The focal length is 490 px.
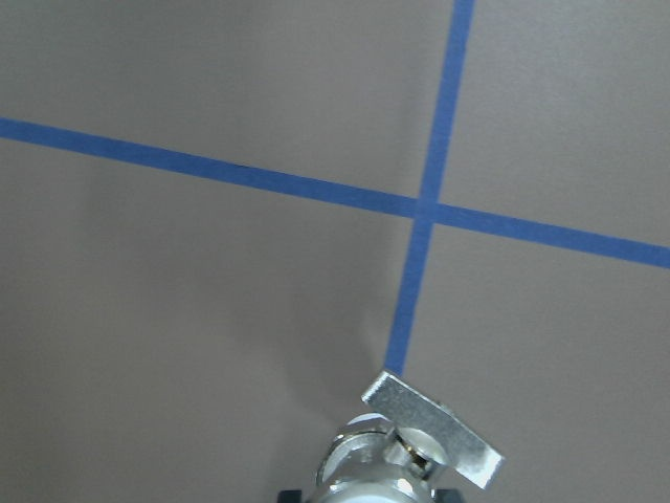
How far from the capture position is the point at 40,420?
228 mm

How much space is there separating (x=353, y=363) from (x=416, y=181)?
3.48 inches

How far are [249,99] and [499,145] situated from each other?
0.385 feet

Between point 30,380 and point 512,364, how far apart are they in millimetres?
225

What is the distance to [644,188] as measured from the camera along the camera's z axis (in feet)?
0.728

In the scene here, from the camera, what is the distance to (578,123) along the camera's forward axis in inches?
8.76

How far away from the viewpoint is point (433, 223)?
224 mm

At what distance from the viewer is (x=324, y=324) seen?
224 millimetres

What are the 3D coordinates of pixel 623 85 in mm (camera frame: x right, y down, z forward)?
(132, -77, 222)

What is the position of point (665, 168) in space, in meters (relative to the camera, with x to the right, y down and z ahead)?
(0.151, -0.039, 0.222)

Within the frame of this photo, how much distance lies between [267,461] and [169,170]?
0.143m

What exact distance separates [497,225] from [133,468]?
0.204 meters

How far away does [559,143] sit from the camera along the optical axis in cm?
22.3

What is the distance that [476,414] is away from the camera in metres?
0.224

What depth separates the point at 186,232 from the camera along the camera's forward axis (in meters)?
0.226

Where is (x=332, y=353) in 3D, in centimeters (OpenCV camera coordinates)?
(-0.1, 4.6, 22.4)

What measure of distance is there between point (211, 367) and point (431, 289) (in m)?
0.108

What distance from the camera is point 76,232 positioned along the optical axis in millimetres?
227
